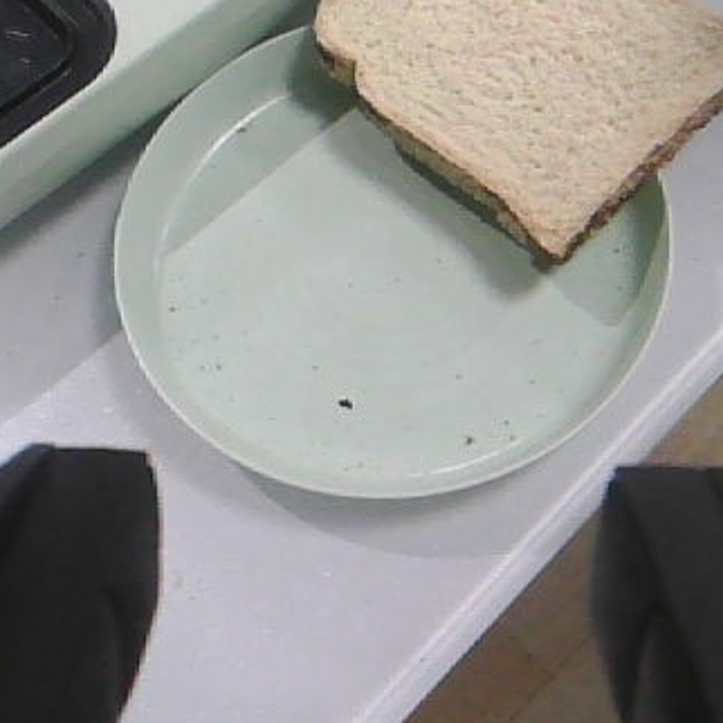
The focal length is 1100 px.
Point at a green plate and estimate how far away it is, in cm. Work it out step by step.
Pixel: (326, 313)
Edges: (128, 184), (611, 393)
Span in the image = √((611 − 128)² + (393 − 184)²) = 526 px
True span ≈ 17.6 cm
Depth = focal length × true span ÷ span in the image = 1100 × 17.6 ÷ 526 = 36.8 cm
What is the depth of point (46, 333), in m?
0.379
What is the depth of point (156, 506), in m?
0.112
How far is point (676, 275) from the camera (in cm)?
37.6
